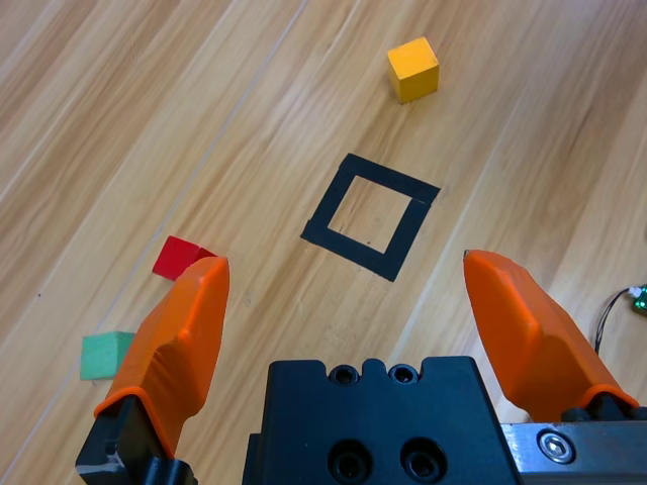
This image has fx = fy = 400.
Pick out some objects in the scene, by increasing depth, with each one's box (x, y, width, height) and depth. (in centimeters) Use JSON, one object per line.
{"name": "small green circuit board", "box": [633, 285, 14, 31], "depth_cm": 30.3}
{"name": "green cube", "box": [80, 331, 55, 49], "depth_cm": 36.7}
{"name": "black tape square", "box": [301, 154, 139, 127], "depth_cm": 36.9}
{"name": "yellow cube", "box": [388, 37, 52, 66], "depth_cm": 37.9}
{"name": "red cube", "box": [152, 236, 63, 45], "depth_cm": 38.3}

